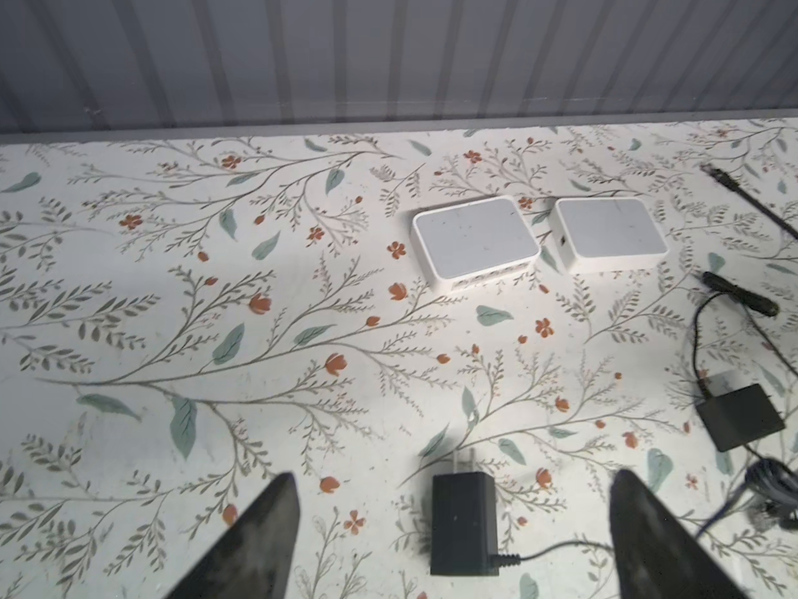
Check whether the black adapter seen at (463, 493) sits less than 0.1 meters away from the jaw tips. No.
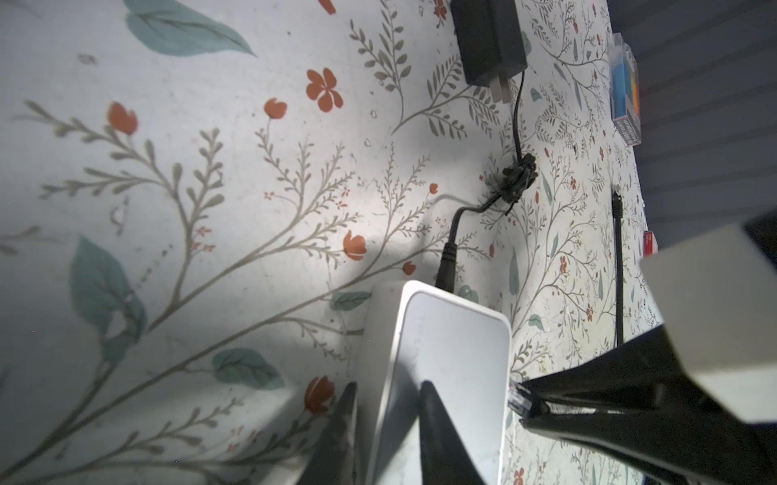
Check whether the black adapter seen at (487, 24) sits less than 0.35 meters away from the jaw tips. Yes.
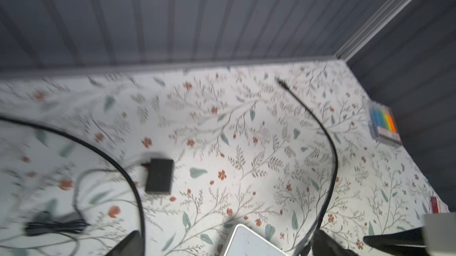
Check whether the black adapter seen at (161, 166) sits less than 0.4 meters away from the jaw tips. Yes.
